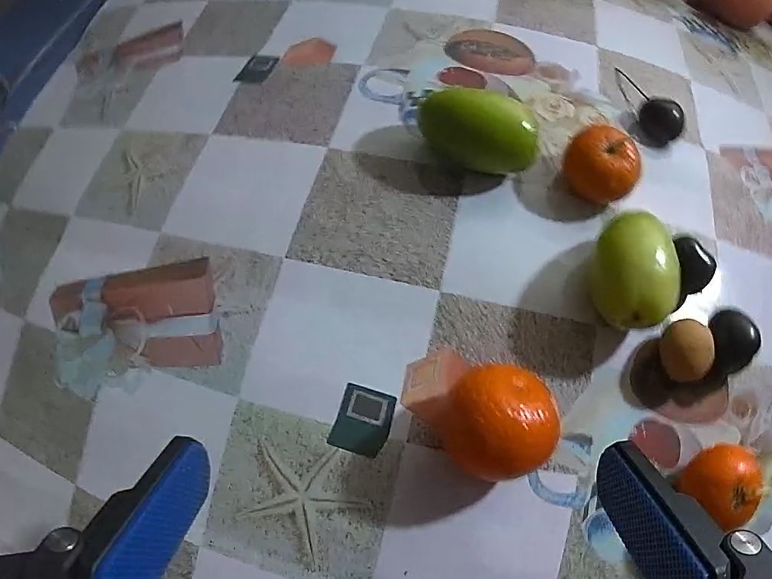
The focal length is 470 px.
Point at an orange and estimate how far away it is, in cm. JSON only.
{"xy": [503, 418], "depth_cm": 13.6}
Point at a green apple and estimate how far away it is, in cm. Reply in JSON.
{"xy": [634, 264], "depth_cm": 15.4}
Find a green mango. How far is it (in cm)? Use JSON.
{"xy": [482, 130], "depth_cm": 18.4}
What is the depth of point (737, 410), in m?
0.17
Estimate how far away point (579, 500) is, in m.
0.16
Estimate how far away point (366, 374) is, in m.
0.17
